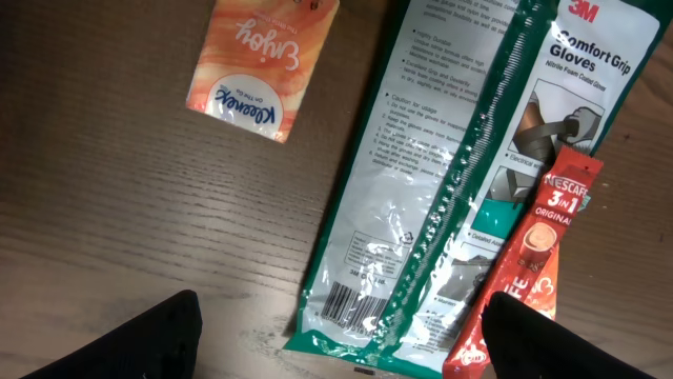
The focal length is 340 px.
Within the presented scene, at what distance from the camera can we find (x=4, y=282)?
0.652 ft

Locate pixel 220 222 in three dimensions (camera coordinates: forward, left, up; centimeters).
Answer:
(20.9, 7.3, -2.0)

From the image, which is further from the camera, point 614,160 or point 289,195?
point 614,160

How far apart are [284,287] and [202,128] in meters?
0.114

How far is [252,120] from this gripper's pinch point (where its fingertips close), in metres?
0.107

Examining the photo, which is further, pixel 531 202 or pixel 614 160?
pixel 614 160

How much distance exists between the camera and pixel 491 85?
176 millimetres

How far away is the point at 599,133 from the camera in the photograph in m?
0.191

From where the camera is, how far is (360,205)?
197 mm

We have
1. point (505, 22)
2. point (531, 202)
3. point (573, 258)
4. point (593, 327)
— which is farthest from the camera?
point (593, 327)

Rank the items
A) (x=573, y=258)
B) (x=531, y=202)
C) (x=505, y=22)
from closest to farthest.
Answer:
(x=505, y=22) < (x=531, y=202) < (x=573, y=258)

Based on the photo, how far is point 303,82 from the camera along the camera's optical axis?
166 millimetres

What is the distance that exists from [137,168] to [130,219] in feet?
0.103

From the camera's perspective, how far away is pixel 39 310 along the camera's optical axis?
0.207 metres

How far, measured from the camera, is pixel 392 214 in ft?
0.646

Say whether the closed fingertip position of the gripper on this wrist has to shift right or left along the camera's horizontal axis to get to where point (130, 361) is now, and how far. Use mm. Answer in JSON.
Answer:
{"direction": "left", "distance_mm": 41}

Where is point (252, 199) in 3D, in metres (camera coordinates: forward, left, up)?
(0.208, 0.052, -0.006)

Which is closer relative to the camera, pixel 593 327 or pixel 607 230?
pixel 607 230

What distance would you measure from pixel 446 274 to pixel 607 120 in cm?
12.6

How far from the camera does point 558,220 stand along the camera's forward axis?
19.3cm

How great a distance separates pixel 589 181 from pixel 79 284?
12.01 inches

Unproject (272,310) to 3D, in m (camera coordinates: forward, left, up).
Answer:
(0.233, 0.045, -0.082)

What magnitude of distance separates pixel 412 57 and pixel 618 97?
0.120 metres

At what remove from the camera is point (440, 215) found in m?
0.195

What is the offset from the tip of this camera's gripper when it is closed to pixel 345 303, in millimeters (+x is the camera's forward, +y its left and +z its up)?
(123, -5, -39)

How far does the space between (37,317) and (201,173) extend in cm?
13.8

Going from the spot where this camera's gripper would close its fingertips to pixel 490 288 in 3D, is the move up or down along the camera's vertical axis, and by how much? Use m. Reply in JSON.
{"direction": "down", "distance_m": 0.026}
